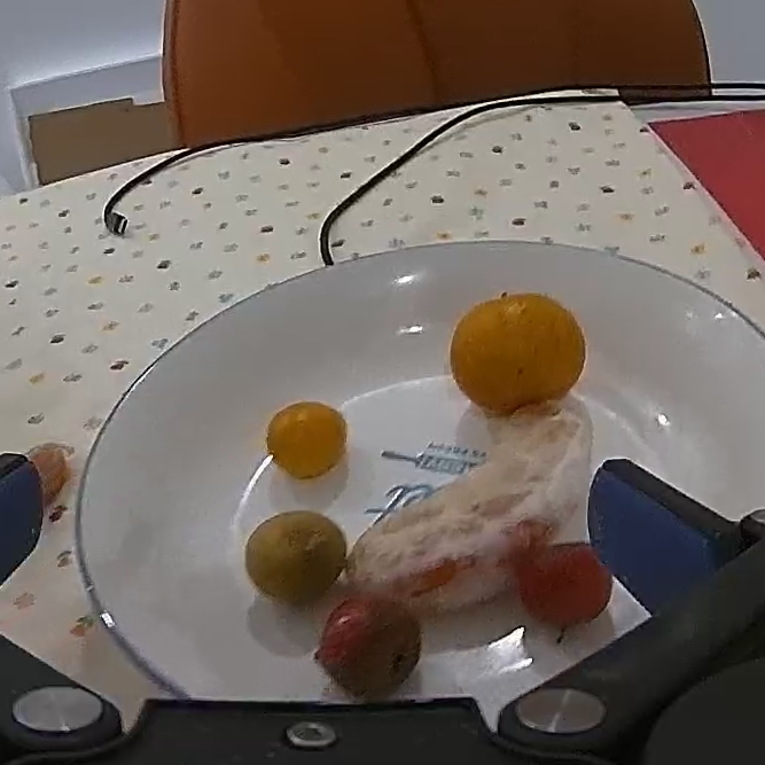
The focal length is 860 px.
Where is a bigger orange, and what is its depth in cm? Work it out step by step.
Location: (518, 348)
Edge pixels: (452, 369), (581, 332)
Span in pixels = sqrt((581 - 452)^2 + (369 - 332)^2) = 134 px
True span ≈ 4.4 cm
Distance from the camera = focal length * true span / span in pixels = 860 * 4.4 / 134 = 28.2 cm
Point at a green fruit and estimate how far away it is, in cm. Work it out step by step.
Location: (296, 549)
Edge pixels: (244, 557), (345, 557)
Span in pixels = 345 - 244 = 101 px
True span ≈ 2.7 cm
Distance from the camera = focal length * true span / span in pixels = 860 * 2.7 / 101 = 23.0 cm
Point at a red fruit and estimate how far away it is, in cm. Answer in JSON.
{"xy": [563, 585], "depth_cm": 19.8}
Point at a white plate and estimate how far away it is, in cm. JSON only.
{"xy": [685, 383], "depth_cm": 25.2}
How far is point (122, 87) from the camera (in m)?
1.74
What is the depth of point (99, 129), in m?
1.75
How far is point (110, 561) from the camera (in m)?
0.22
